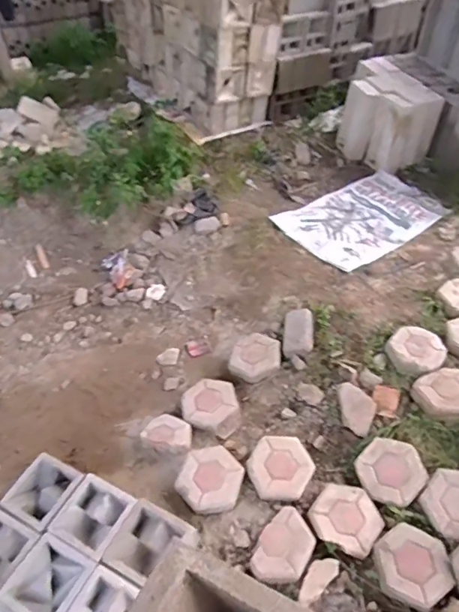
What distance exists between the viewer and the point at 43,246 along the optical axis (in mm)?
2577

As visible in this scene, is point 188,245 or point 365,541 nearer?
point 365,541

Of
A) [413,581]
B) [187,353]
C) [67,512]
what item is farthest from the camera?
[187,353]

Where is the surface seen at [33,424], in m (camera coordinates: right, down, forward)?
(-0.744, 0.448, 1.809)

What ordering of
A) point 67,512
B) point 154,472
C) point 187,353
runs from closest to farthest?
point 67,512, point 154,472, point 187,353

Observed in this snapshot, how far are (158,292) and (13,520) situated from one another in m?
1.159

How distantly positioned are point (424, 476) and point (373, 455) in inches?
6.47

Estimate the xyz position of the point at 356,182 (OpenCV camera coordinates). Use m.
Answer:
(0.748, -0.726, 2.806)

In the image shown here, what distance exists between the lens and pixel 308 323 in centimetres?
193.1

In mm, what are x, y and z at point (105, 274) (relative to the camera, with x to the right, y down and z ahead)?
(-623, -160, 2395)

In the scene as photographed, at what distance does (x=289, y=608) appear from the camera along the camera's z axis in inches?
15.62

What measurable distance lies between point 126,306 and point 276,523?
47.75 inches

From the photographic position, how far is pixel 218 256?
2.400 metres

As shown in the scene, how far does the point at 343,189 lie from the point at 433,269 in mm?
786

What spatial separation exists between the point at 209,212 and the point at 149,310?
2.348 feet

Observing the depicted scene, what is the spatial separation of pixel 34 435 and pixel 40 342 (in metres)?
0.456

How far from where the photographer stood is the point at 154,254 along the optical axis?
2450 mm

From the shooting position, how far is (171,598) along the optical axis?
0.401 m

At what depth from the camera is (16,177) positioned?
8.626ft

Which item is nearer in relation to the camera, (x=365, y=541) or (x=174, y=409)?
(x=365, y=541)

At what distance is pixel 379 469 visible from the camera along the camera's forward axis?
1559mm

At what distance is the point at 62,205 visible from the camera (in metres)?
2.669
